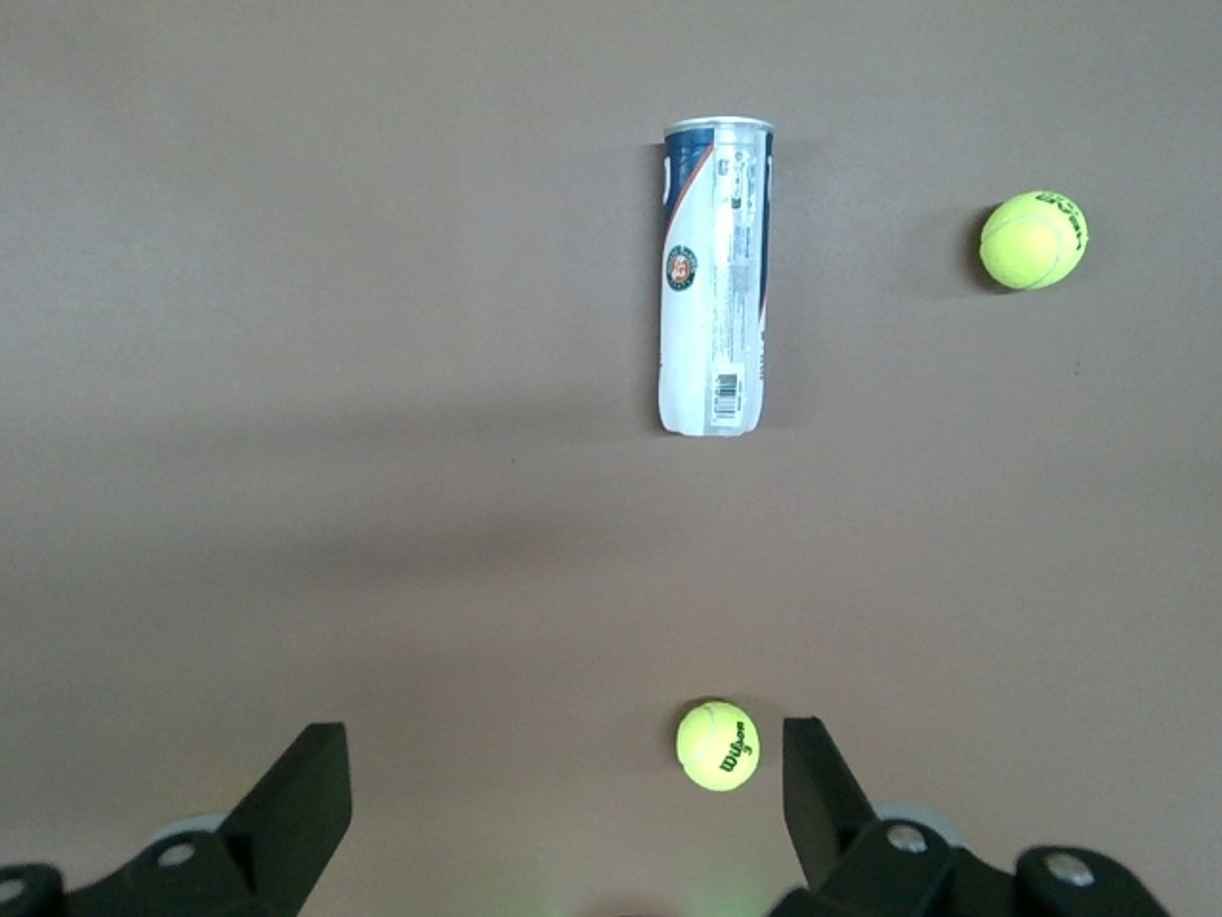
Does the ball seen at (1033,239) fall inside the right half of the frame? yes
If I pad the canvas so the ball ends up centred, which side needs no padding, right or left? left
